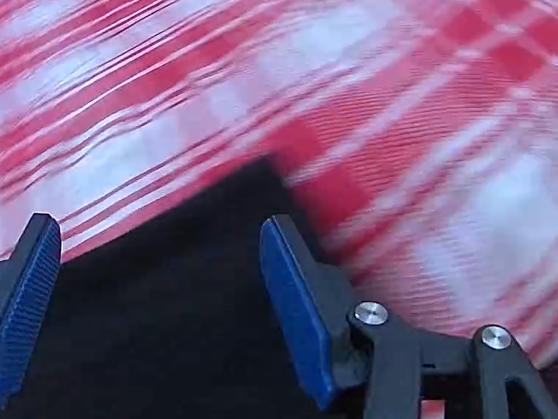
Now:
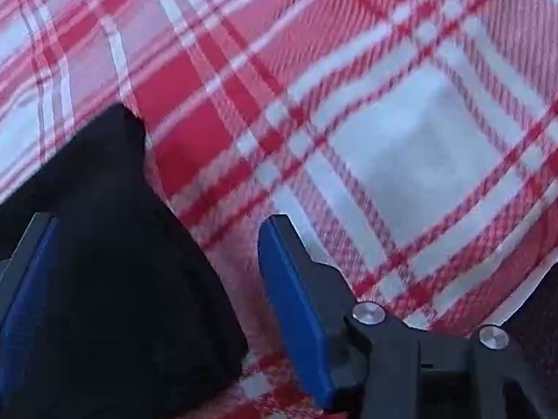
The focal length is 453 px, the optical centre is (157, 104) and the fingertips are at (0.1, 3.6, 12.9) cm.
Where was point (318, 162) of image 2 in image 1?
[449, 219]
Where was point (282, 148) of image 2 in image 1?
[416, 208]
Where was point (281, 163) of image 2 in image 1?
[416, 219]
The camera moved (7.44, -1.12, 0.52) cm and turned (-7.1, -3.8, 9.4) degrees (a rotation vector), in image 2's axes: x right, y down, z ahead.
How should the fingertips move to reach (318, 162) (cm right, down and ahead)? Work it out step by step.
In image 1: (449, 219)
Lens distortion: too large to triangulate
Estimated depth ≈ 13.6 cm
Right of the camera ≈ 5.1 cm
Down from the camera ≈ 1.8 cm
From the fingertips = (right, down, depth) − fingertips = (5.1, 1.8, 13.6) − (0.1, 3.6, 12.9) = (5.0, -1.8, 0.7) cm
Would the fingertips close on that exact spot? maybe
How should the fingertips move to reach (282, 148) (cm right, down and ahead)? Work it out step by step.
In image 1: (416, 208)
Lens distortion: too large to triangulate
Estimated depth ≈ 14.6 cm
Right of the camera = (x − centre x) × depth ÷ focal length = (282 − 157) × 14.6 ÷ 453 = 4.0 cm
Down from the camera = (y − centre y) × depth ÷ focal length = (148 − 104) × 14.6 ÷ 453 = 1.4 cm
From the fingertips = (right, down, depth) − fingertips = (4.0, 1.4, 14.6) − (0.1, 3.6, 12.9) = (3.9, -2.2, 1.7) cm
Would the fingertips close on that exact spot? no
